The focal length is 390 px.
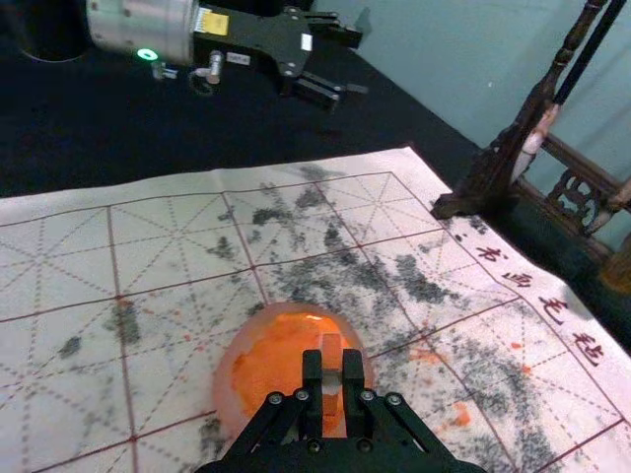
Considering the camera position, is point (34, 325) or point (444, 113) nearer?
point (34, 325)

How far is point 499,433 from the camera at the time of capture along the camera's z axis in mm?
235

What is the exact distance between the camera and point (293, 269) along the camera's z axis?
1.036 feet

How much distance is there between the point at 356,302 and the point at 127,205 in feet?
0.706

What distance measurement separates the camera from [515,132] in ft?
1.120

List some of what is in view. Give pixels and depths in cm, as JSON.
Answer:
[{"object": "block", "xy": [332, 344], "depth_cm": 15.6}, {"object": "dish", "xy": [225, 379], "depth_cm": 22.7}]

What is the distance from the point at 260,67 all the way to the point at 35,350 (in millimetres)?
265

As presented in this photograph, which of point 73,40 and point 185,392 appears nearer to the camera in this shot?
point 185,392

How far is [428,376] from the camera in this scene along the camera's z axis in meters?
0.258

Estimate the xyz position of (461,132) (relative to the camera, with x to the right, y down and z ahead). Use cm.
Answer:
(21.1, -14.8, 54.9)

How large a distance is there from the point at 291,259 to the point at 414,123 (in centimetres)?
33.2

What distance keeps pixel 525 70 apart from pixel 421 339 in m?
0.364

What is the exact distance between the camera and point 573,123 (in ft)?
1.362

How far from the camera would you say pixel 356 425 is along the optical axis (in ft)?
0.430

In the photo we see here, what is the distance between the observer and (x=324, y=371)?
0.149 meters

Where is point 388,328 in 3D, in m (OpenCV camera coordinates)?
(0.056, 0.068, 0.286)

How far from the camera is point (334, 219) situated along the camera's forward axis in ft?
1.216
